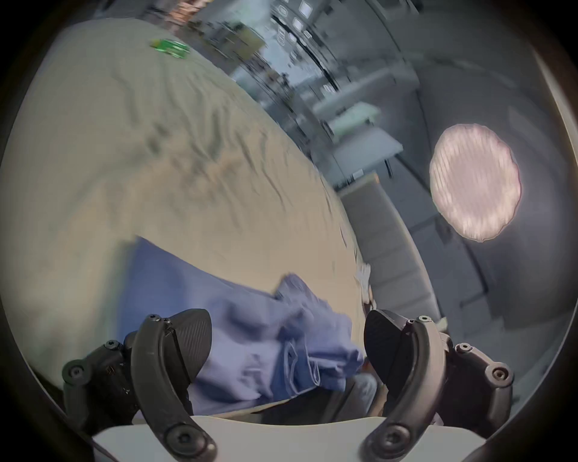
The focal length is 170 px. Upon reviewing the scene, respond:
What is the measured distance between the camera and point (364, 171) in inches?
108.23

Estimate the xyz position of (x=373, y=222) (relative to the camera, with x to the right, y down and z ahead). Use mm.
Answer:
(590, -63, 1108)

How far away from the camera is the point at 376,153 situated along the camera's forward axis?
9.011 ft

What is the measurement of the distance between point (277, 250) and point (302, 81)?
6.979m

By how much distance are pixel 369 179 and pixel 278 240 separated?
126.5 cm

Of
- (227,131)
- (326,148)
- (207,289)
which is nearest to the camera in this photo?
(207,289)

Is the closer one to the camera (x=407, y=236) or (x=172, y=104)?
(x=172, y=104)

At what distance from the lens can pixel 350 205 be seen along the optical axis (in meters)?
1.304

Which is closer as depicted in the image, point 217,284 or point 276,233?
point 217,284

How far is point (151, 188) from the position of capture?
158 millimetres

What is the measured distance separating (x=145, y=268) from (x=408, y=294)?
3.536ft

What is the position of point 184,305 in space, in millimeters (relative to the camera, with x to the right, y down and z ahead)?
(-102, 71, 137)

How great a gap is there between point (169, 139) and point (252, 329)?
0.304 metres

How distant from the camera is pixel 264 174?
44.0cm

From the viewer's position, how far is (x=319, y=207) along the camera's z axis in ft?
2.511

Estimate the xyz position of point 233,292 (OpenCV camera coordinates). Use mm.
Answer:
(-67, 73, 191)

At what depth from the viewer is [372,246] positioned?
1.041 meters

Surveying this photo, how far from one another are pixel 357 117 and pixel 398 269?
4.158m

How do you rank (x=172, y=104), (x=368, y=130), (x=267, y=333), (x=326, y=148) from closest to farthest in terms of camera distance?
(x=267, y=333) → (x=172, y=104) → (x=368, y=130) → (x=326, y=148)

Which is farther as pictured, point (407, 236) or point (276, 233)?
point (407, 236)

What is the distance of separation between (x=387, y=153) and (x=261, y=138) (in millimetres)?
2949

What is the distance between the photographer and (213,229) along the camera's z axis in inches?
8.76

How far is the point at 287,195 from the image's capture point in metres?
0.511
